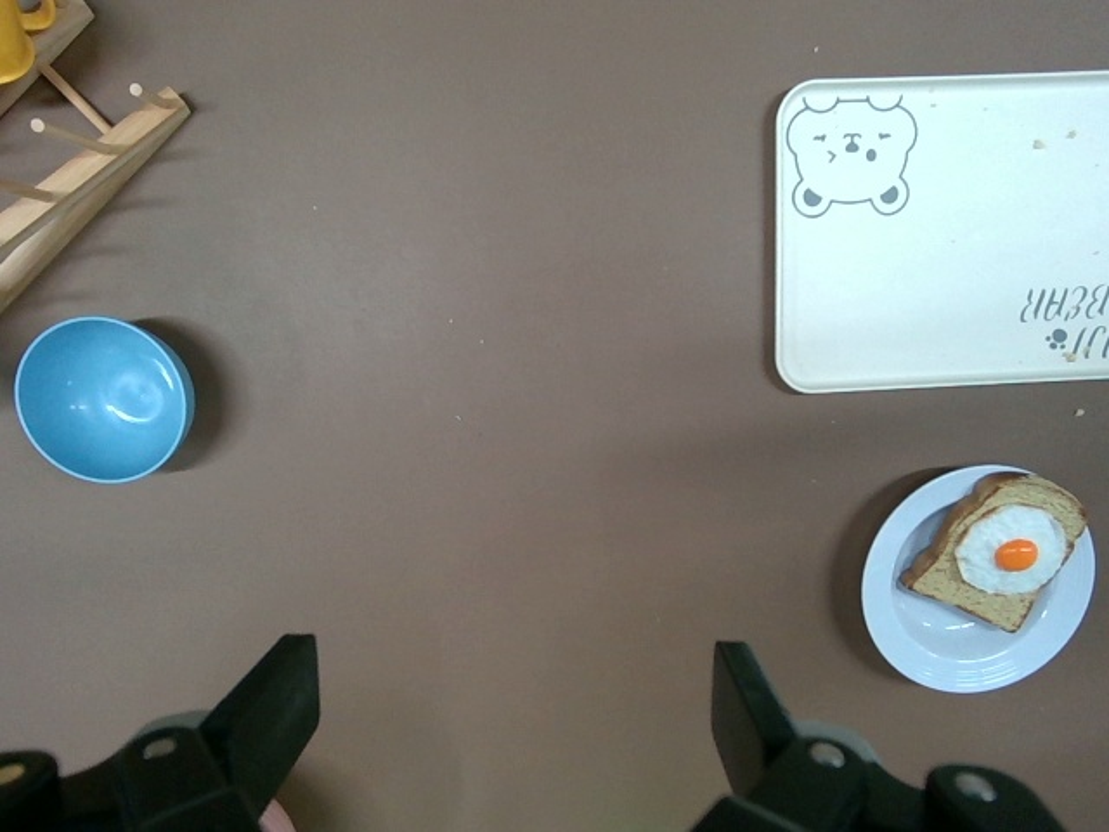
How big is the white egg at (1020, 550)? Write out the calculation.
Real span ≈ 9.7 cm
Opposite edges: (955, 550), (1066, 550)
Apparent span = 1066 - 955 = 111 px
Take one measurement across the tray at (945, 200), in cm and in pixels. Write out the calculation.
Real span ≈ 26.7 cm
Opposite edges: (938, 78), (947, 385)
Apparent span = √((947 - 938)² + (385 - 78)²) = 307 px
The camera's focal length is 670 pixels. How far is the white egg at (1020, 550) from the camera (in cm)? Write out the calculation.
Depth = focal length · real span / apparent span = 670 · 9.7 / 111 = 58.5 cm
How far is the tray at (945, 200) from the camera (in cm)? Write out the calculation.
Depth = focal length · real span / apparent span = 670 · 26.7 / 307 = 58.3 cm
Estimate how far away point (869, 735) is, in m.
0.668
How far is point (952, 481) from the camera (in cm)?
59.8
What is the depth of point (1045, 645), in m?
0.629
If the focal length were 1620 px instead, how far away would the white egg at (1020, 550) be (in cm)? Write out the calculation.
Depth = focal length · real span / apparent span = 1620 · 9.7 / 111 = 141.6 cm
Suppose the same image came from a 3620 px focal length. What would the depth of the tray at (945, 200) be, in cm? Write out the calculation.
Depth = focal length · real span / apparent span = 3620 · 26.7 / 307 = 314.8 cm
